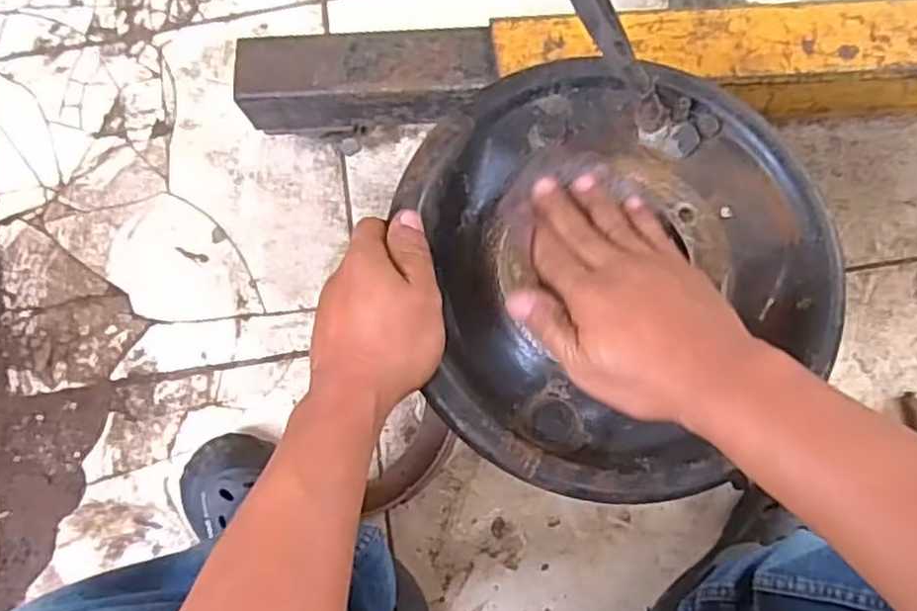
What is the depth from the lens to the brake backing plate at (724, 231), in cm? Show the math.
Opposite edges: (391, 214), (830, 217)
Physical size across the view ≈ 26.0 cm
Apparent size = √((830 − 391)² + (217 − 214)²) = 439 px
Focal length ≈ 720 px
Depth = focal length × physical size / apparent size = 720 × 26.0 / 439 = 42.6 cm
